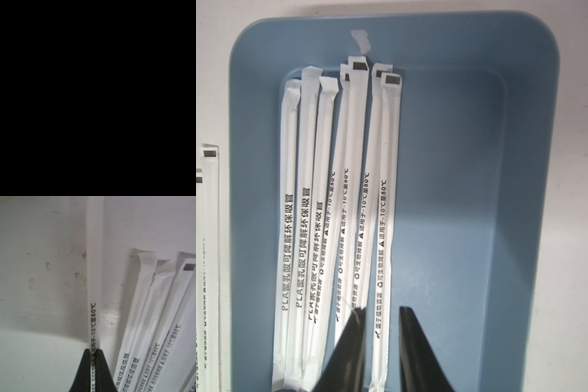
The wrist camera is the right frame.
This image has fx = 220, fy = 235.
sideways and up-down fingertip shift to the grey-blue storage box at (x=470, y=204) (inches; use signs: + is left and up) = -2.6, +0.5
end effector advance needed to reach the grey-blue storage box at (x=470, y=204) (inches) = 3.0
